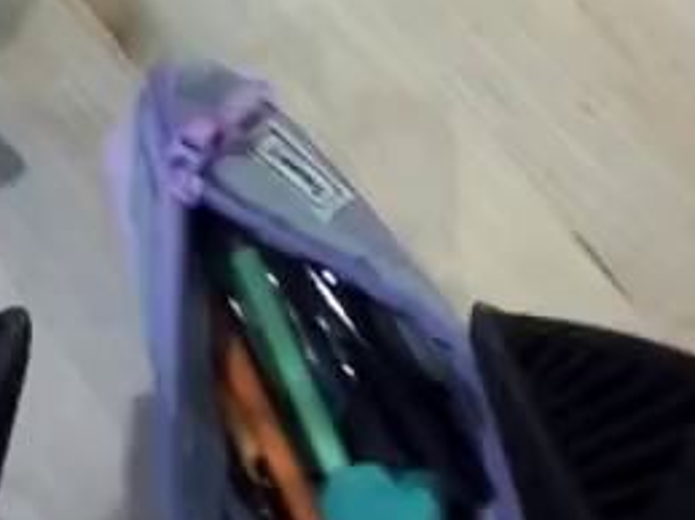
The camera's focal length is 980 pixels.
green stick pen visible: Yep
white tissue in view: Nope
